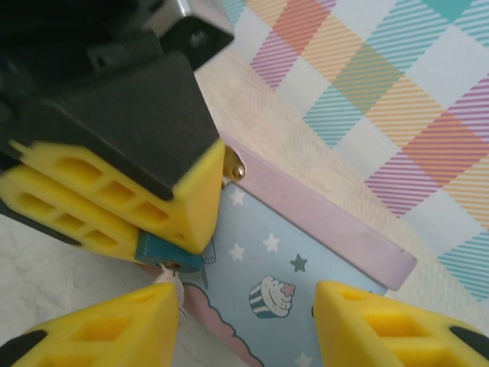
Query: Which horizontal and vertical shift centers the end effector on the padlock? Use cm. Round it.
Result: 3 centimeters left; 1 centimeter up
